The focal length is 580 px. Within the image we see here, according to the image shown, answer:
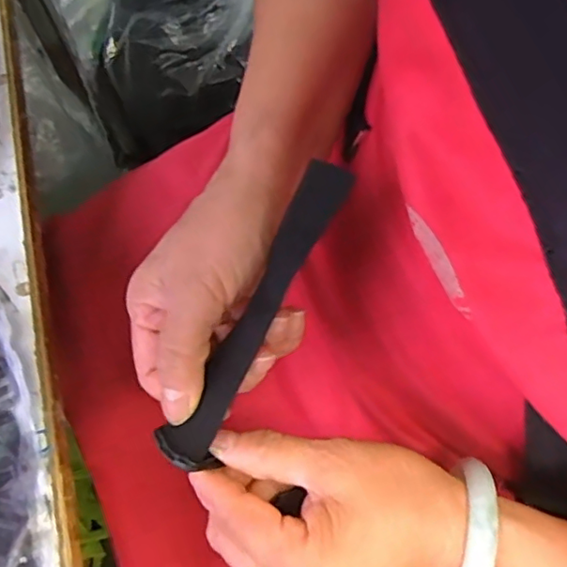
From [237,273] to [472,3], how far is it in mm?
137

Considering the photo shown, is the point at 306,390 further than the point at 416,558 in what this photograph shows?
Yes

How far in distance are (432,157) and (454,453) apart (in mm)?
175

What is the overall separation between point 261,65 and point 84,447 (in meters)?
0.31

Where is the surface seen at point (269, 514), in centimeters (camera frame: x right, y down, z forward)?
(-0.6, 9.6, 24.0)

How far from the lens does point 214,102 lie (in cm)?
81.1

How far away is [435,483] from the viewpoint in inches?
9.85

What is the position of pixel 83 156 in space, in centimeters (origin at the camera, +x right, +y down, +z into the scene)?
(-24.9, -15.8, 72.1)

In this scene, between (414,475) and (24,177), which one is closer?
(414,475)

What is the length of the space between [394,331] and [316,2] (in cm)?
18.1

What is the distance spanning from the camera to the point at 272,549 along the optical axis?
0.746 ft

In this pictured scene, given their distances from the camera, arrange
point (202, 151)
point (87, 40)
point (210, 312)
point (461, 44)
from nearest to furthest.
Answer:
1. point (461, 44)
2. point (210, 312)
3. point (202, 151)
4. point (87, 40)

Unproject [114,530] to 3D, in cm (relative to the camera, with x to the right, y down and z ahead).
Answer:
(-12.2, 18.0, 42.2)

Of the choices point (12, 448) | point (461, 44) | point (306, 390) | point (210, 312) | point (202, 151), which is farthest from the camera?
point (202, 151)

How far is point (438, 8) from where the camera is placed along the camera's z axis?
0.21 metres

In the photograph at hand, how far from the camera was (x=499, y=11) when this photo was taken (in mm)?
189

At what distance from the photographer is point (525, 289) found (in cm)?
21.5

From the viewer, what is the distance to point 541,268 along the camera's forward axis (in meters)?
0.21

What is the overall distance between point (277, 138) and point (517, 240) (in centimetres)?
11.9

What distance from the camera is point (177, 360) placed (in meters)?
0.25

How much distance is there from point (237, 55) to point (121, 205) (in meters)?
0.41

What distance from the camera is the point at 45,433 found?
329 mm

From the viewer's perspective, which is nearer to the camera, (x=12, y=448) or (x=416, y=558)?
(x=416, y=558)
